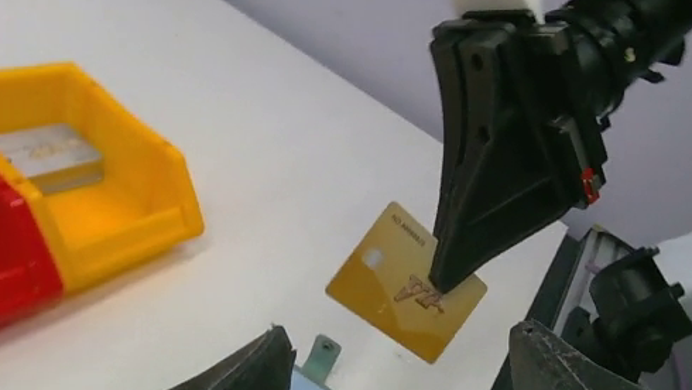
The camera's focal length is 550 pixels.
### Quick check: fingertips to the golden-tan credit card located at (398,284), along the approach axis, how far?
Roughly 8.8 cm.

